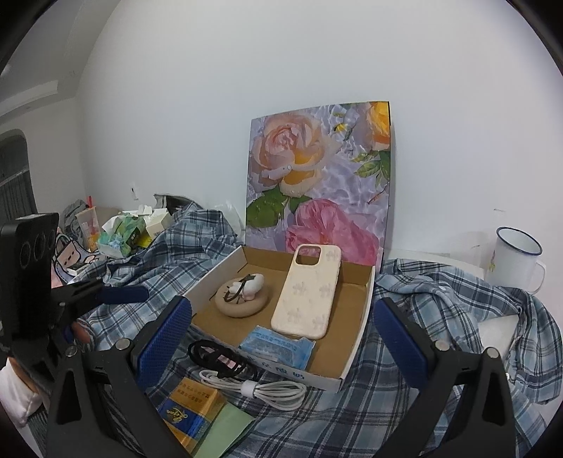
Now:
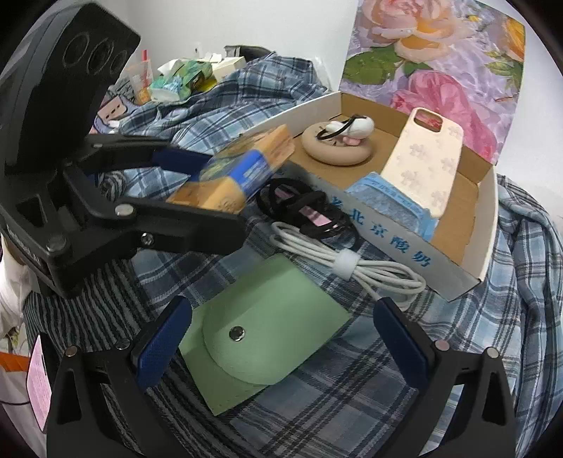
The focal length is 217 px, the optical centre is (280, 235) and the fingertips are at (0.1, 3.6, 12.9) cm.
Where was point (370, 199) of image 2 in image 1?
[256, 348]
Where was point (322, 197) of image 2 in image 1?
[228, 350]
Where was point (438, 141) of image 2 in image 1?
[316, 272]
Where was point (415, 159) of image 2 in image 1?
[297, 297]
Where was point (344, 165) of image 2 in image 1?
[246, 316]
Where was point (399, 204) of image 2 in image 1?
[277, 345]
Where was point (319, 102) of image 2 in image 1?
[226, 263]
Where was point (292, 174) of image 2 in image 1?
[207, 337]
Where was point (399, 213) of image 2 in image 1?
[277, 351]
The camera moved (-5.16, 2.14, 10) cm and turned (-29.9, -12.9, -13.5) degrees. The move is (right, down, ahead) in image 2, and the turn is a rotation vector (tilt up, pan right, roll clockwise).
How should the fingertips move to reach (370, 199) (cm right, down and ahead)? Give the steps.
In image 1: (256, 348)
Lens distortion: too large to triangulate
Depth by eye: about 14.6 cm
Right of the camera: about 6.5 cm
Down from the camera: about -2.6 cm
From the fingertips = (right, down, depth) - fingertips = (6.5, -2.6, 14.6) - (0.1, 3.6, 12.9) = (6.4, -6.2, 1.7) cm
Between the fingers? no
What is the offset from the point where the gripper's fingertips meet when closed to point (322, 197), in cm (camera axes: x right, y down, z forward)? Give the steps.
In image 1: (228, 350)
Lens distortion: too large to triangulate
Depth by eye: about 15.9 cm
Right of the camera = (x - centre x) * depth / focal length = (322 - 280) * 15.9 / 217 = 3.1 cm
Down from the camera = (y - centre y) * depth / focal length = (197 - 235) * 15.9 / 217 = -2.8 cm
From the fingertips = (right, down, depth) - fingertips = (3.1, -2.8, 15.9) - (0.1, 3.6, 12.9) = (3.0, -6.4, 3.0) cm
Between the fingers? no
